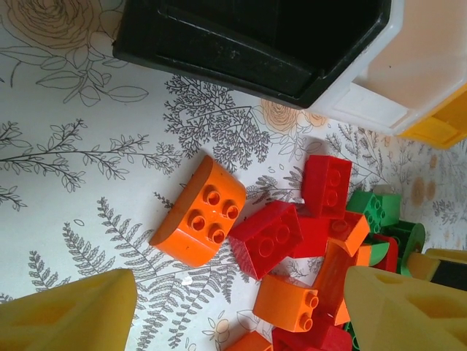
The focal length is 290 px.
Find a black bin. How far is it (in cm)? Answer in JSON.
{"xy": [261, 51], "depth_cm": 14.4}
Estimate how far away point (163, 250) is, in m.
0.16
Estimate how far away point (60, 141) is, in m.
0.13
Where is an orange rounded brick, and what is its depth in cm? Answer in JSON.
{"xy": [193, 230], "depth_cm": 15.6}
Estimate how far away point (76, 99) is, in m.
0.14
